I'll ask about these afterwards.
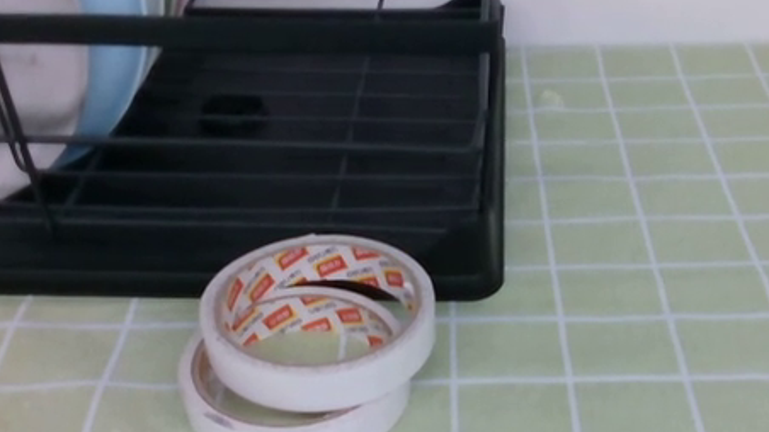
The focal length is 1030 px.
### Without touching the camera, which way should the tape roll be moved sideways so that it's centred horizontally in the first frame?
right

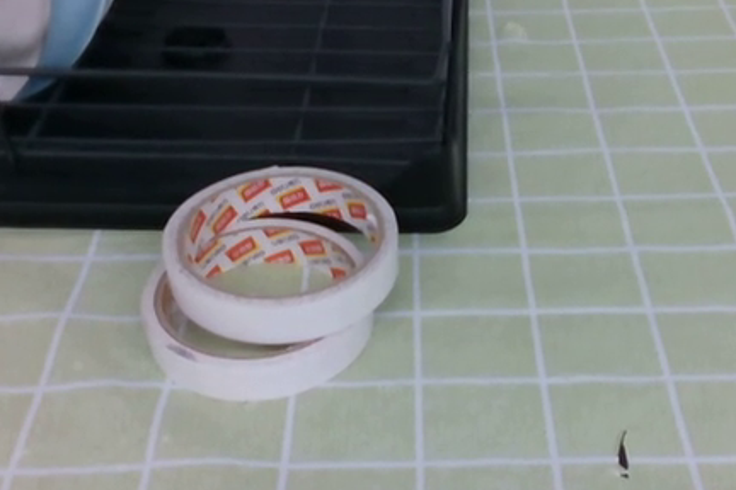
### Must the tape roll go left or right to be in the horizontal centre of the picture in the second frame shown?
right

